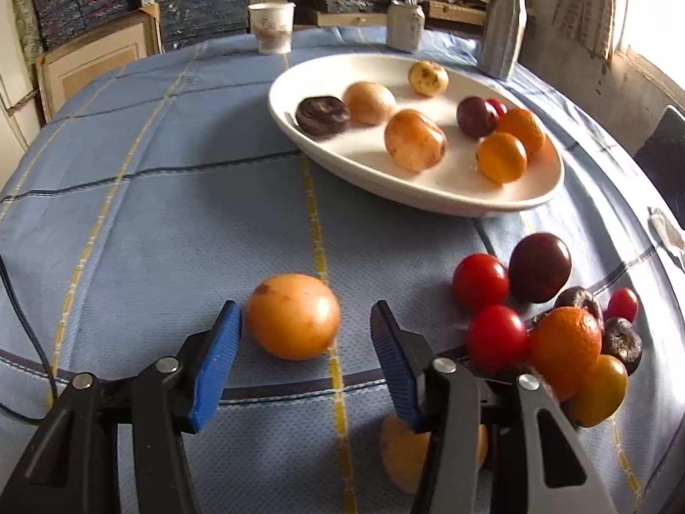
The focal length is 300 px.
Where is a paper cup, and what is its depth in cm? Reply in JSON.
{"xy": [270, 22], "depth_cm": 36.5}
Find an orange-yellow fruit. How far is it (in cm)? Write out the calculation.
Position in the image: (291, 313)
Endpoints: (251, 294), (334, 336)
Apparent size = sqrt((334 - 251)**2 + (336 - 294)**2) = 93 px
Physical size ~ 3.8 cm
Depth = focal length * physical size / apparent size = 300 * 3.8 / 93 = 12.3 cm
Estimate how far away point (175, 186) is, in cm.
20.3
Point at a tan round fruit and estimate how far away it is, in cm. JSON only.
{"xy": [429, 79], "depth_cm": 25.6}
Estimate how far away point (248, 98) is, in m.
0.294
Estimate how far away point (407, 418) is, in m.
0.066
